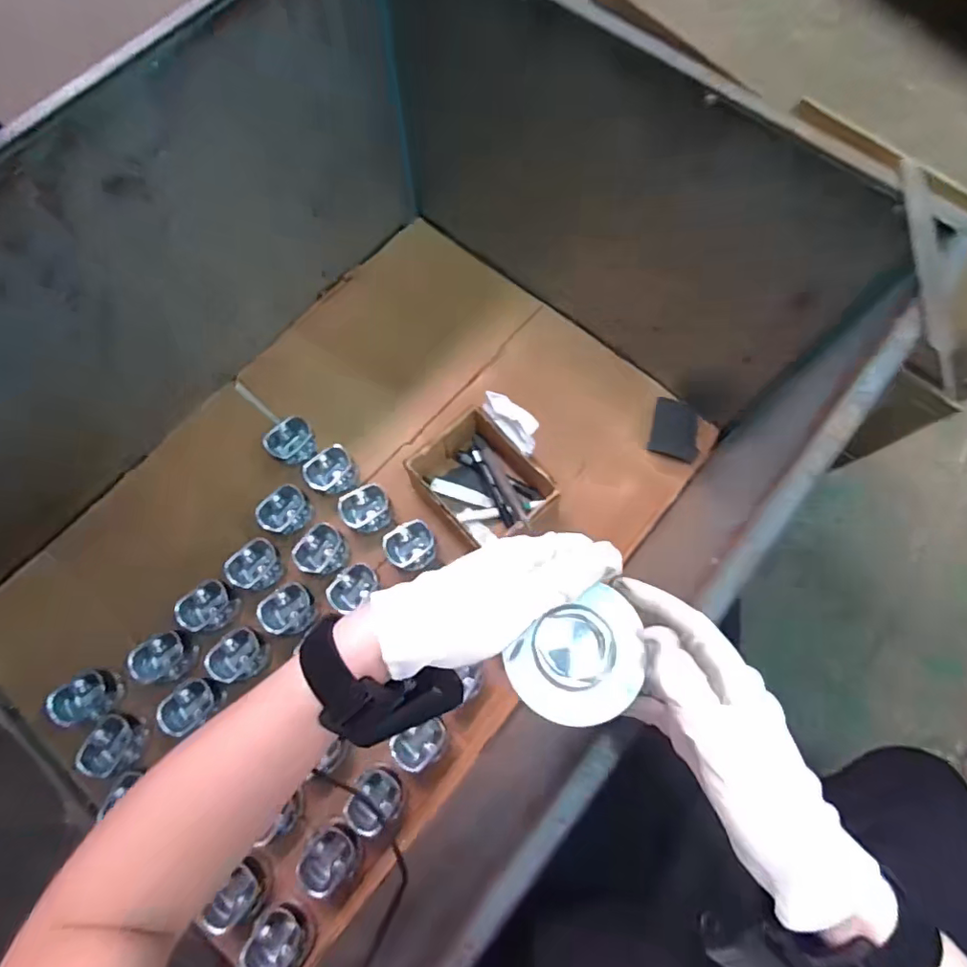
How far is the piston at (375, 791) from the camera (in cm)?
74.7
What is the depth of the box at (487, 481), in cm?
88.6
